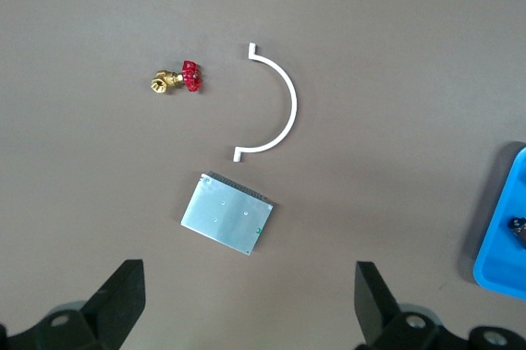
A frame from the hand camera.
**Question:** quick one: does the small grey metal box at (226,212) move right or left to get to the tray at (506,270)?
**Answer:** Right

**Question:** Does the small grey metal box at (226,212) span less than 10 cm in width?
**Answer:** No

**Question:** with the tray at (506,270) as reference, is the small grey metal box at (226,212) up or down in the image
**Answer:** Up

